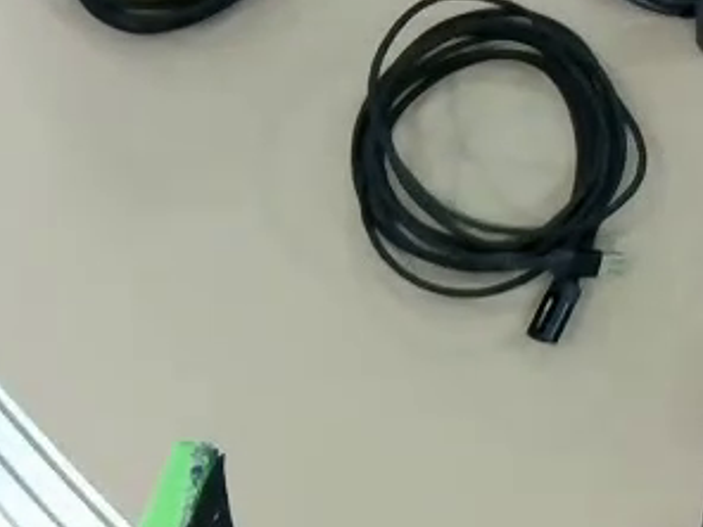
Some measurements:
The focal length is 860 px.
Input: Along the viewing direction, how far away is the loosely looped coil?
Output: Maybe 0.42 m.
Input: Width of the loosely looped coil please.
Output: Somewhere near 0.13 m.
